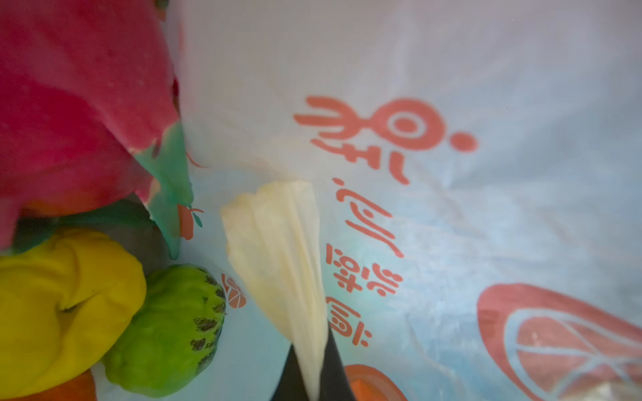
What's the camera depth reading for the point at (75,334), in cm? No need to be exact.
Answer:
11
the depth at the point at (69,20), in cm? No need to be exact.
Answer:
7
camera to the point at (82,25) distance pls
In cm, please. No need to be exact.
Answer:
7
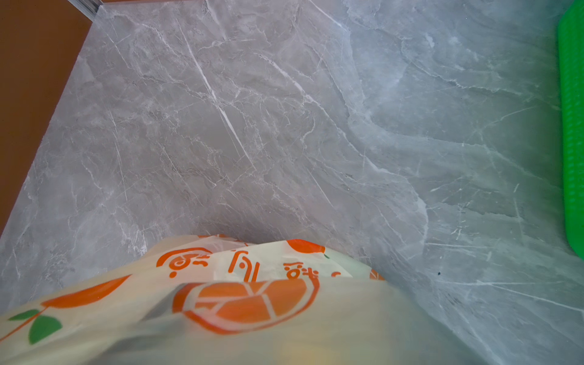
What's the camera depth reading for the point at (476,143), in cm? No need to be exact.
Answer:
26
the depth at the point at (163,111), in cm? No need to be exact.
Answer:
38
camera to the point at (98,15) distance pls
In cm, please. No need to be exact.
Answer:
50
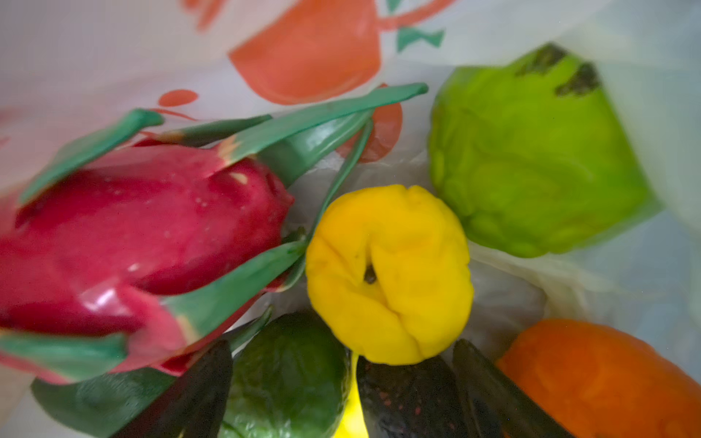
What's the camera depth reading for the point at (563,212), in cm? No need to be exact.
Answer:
7
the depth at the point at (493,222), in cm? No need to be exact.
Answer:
9
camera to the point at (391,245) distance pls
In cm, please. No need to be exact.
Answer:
9
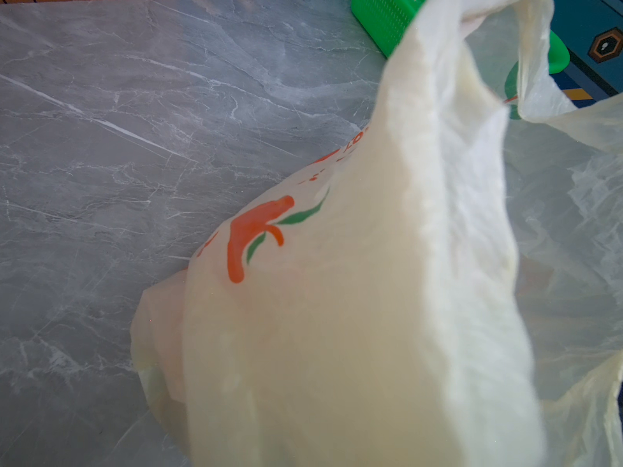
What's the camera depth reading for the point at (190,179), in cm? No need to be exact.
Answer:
31
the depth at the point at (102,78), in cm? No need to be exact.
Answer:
34
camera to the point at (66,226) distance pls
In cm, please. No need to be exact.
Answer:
26
